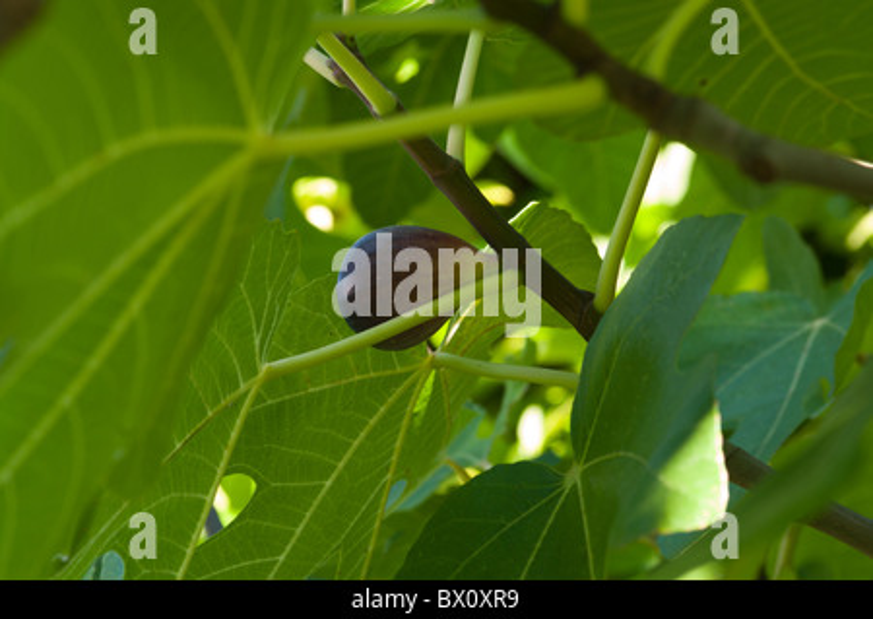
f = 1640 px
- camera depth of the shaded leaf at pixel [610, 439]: 44.3cm
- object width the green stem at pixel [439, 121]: 0.4cm
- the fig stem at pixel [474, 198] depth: 48.6cm
